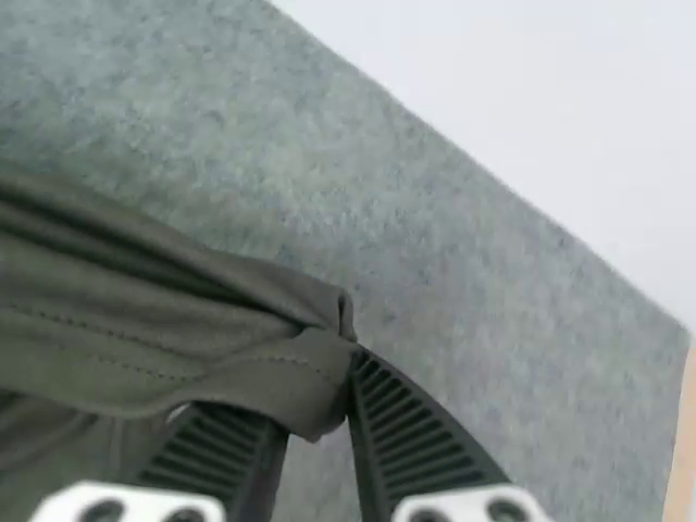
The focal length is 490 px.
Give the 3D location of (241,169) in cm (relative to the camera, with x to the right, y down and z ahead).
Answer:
(-6.3, -5.4, 30.4)

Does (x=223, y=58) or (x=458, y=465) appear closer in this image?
(x=458, y=465)

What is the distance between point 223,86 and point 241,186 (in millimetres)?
64

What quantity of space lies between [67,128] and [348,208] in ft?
0.55

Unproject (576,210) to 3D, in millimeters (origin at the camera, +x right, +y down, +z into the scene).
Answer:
(177, -35, 376)

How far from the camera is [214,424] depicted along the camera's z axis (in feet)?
0.31

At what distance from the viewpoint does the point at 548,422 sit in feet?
1.22

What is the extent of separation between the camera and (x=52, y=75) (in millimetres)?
268

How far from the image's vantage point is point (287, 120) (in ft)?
1.06

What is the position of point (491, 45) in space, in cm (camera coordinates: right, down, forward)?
(8.4, -12.1, 28.4)

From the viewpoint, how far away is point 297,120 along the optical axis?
0.33 m

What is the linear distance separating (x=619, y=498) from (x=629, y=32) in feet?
1.14

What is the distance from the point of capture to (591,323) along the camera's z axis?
40.4 cm

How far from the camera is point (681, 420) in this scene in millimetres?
431

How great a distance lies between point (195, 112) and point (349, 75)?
0.370ft

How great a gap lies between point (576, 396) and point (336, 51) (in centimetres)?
31.7

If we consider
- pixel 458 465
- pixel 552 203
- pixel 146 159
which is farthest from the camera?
pixel 552 203

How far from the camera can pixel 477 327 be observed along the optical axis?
14.14 inches

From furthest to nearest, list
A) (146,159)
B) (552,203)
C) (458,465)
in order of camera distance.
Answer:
(552,203)
(146,159)
(458,465)

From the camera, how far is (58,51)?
0.27 metres

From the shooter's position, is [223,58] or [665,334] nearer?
[223,58]

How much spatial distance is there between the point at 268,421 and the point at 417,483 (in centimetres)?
3.3

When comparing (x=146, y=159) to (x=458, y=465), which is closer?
(x=458, y=465)
